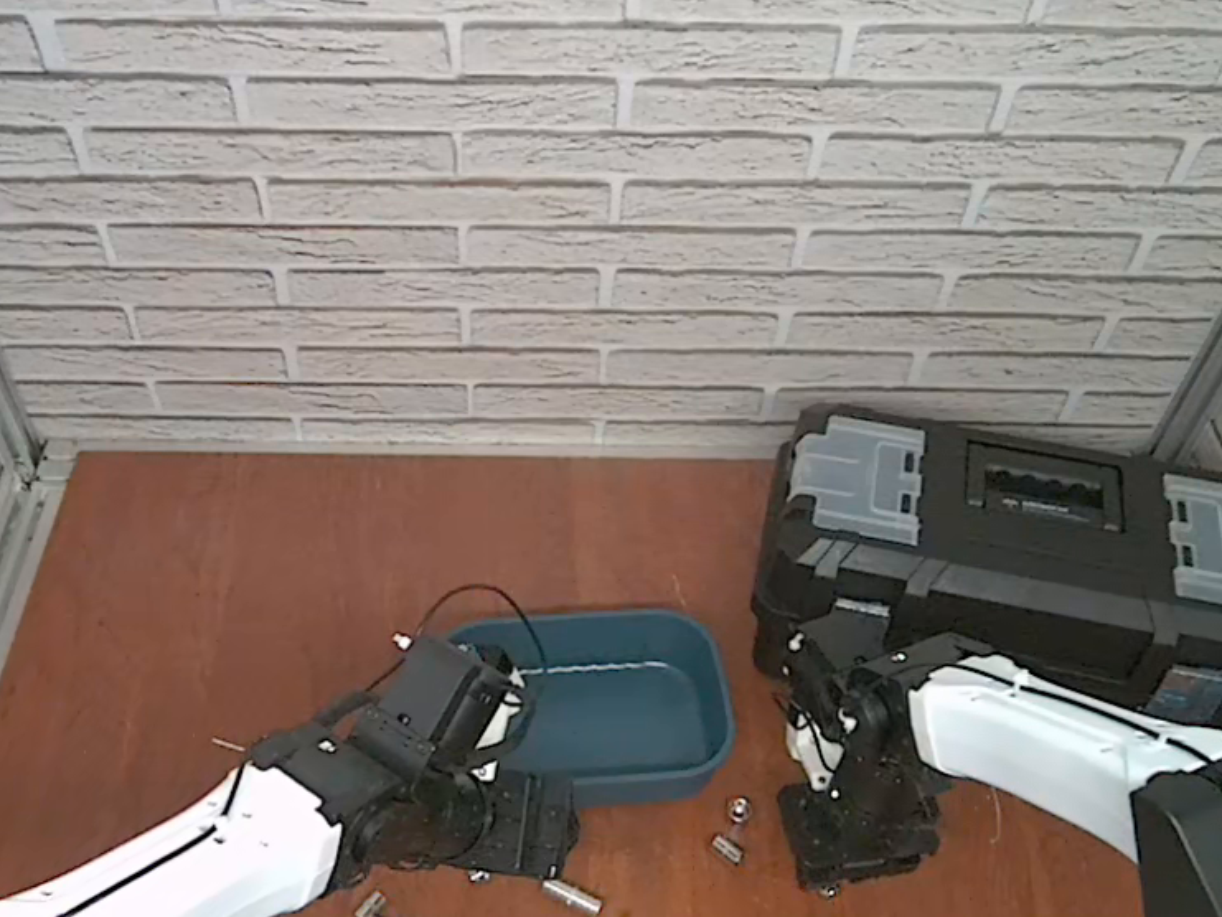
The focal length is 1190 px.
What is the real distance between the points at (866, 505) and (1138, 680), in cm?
24.2
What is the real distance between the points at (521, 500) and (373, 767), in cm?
60.5
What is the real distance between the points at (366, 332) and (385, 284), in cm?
6.0
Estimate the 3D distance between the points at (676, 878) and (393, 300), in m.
0.585
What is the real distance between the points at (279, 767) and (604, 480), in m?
0.675
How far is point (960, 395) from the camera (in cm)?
121.5
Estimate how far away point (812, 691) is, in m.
0.813
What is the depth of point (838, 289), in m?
1.119
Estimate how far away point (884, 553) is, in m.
0.922
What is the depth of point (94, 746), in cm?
101.5
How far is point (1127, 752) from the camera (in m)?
0.559
